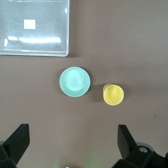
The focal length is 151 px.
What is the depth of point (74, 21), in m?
0.59
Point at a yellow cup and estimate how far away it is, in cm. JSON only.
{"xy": [113, 93], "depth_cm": 60.5}
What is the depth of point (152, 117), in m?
0.66
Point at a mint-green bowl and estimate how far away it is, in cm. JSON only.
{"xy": [74, 81], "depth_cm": 63.3}
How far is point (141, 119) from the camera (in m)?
0.66
